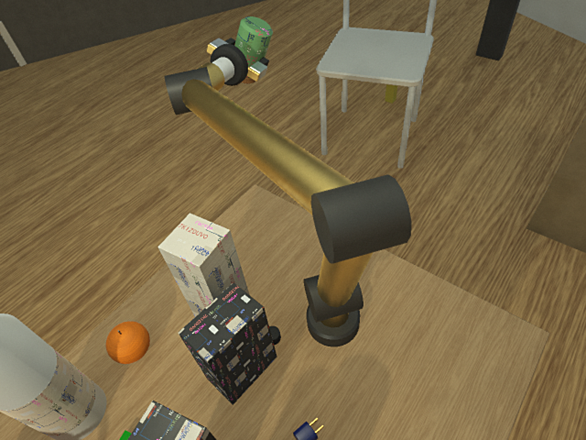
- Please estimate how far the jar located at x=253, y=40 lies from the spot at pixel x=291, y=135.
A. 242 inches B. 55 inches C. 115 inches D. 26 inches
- B.
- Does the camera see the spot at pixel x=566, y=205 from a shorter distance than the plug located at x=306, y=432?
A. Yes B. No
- B.
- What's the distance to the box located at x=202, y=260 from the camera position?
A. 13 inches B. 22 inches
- B.
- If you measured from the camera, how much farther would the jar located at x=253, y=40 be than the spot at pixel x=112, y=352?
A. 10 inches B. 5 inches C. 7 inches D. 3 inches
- C.
